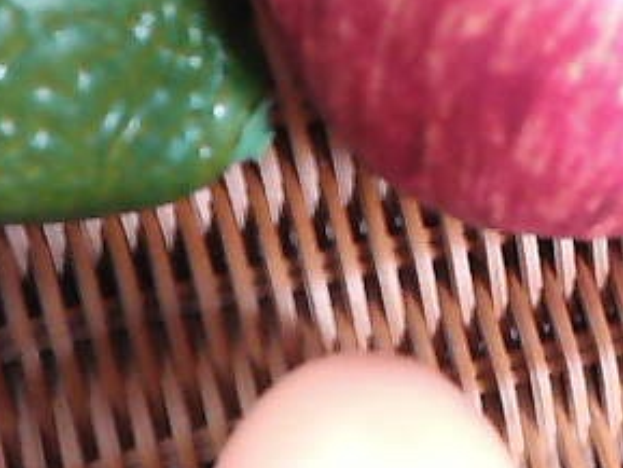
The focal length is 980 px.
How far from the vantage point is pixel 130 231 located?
0.14m

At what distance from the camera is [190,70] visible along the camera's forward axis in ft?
0.35

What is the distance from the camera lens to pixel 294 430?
0.356 feet

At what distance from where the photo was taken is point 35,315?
0.14 meters

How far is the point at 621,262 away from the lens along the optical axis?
14.5 cm

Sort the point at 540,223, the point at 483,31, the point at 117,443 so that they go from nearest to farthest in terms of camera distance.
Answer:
the point at 483,31, the point at 540,223, the point at 117,443

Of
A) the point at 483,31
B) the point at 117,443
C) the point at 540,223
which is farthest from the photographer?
the point at 117,443

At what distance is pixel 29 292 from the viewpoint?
144 mm

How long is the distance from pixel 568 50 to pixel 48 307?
89 mm

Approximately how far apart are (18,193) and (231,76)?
2.6 cm

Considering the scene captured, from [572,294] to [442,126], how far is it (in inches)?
2.51

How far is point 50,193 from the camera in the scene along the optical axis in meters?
0.11

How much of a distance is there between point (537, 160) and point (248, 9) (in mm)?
41

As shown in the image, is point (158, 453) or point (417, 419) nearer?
point (417, 419)

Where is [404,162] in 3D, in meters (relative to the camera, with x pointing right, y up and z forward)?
(0.010, 0.008, 0.104)

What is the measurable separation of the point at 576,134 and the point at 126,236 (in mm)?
77

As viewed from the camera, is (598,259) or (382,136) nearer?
(382,136)

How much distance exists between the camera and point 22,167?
0.338ft

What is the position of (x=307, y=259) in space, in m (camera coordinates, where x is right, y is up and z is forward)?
(-0.001, -0.004, 0.143)

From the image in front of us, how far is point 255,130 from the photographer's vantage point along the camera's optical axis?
118 millimetres

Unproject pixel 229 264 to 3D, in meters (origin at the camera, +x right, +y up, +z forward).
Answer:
(-0.012, -0.004, 0.143)

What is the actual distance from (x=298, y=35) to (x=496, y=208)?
2.7 cm
